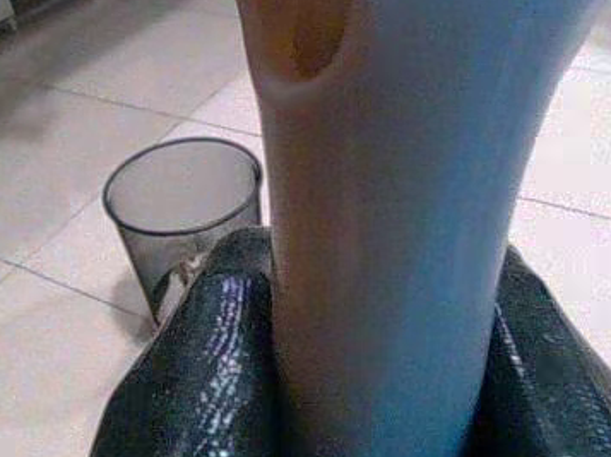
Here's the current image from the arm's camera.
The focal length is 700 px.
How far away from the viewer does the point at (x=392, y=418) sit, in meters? Around 0.061 m.
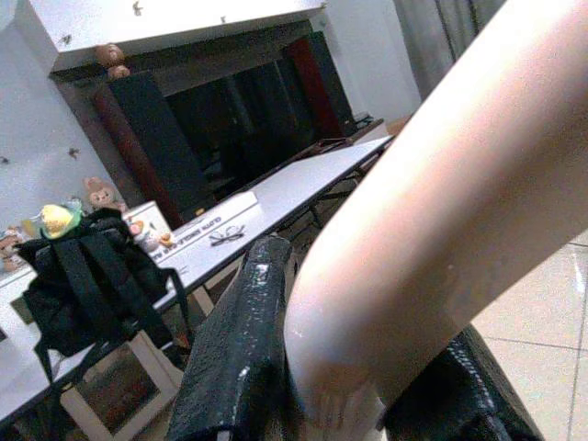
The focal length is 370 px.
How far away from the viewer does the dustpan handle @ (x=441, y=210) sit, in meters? Around 0.067 m.
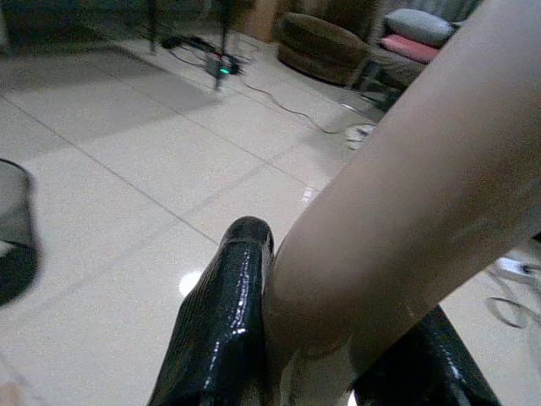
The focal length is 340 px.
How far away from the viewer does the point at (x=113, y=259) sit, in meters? Around 0.886 m.
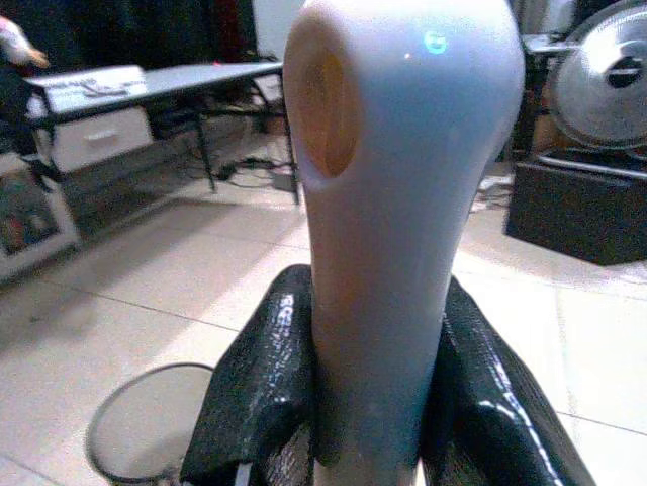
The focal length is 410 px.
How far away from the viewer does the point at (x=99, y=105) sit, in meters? Around 1.029 m.
